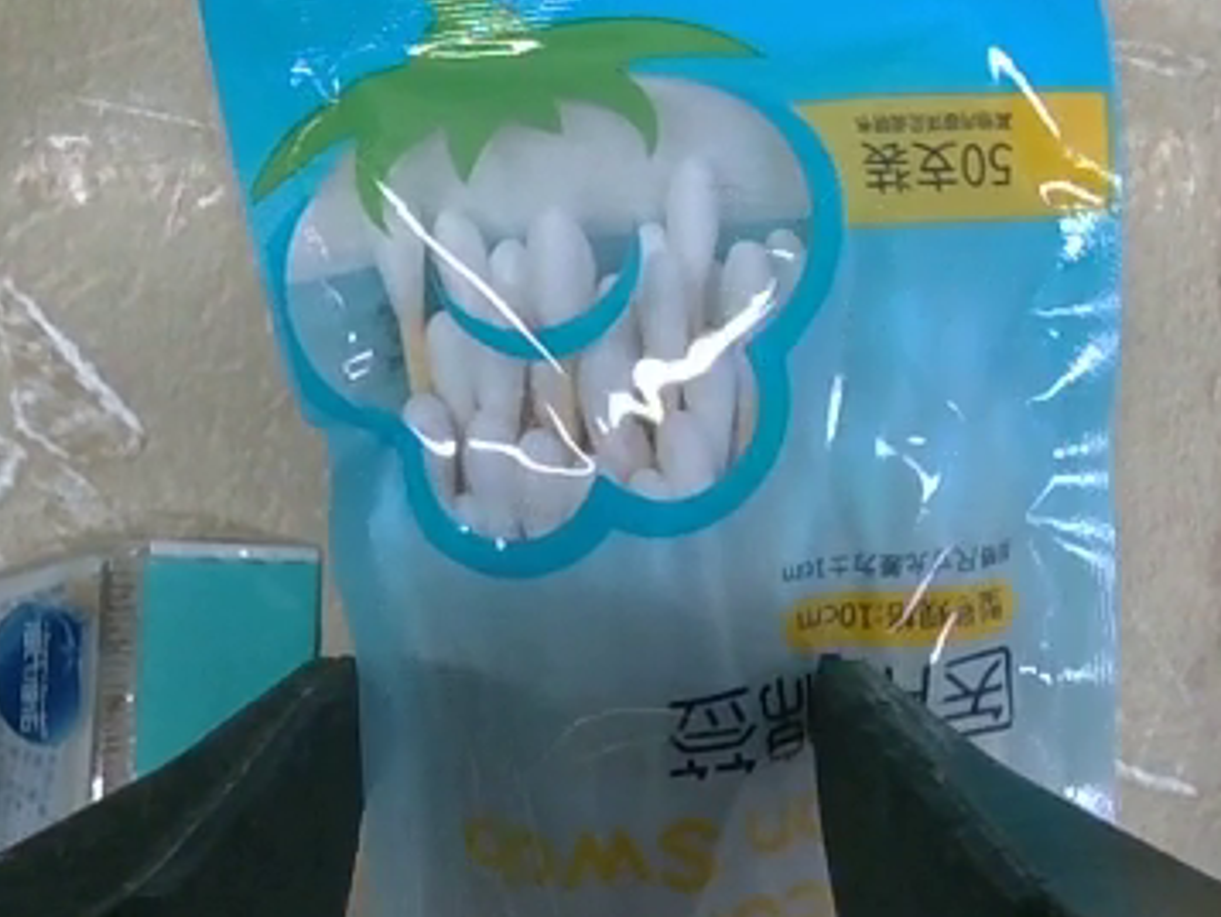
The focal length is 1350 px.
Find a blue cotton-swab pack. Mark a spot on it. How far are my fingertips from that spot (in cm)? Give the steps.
Where the fingertips would meet: at (589, 693), depth ≈ 14.9 cm
Blue cotton-swab pack: at (692, 272), depth ≈ 13.8 cm
Ahead = object depth − fingertip depth = 13.8 − 14.9 = -1.1 cm
Right of the fingertips ≈ 1.1 cm
Down from the fingertips ≈ -4.4 cm
Total distance = √(ahead² + right² + down²) = √((-1.1)² + 1.1² + (-4.4)²) = 4.7 cm
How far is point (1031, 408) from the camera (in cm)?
14.4
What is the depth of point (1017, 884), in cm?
8.4
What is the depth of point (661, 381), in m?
0.139
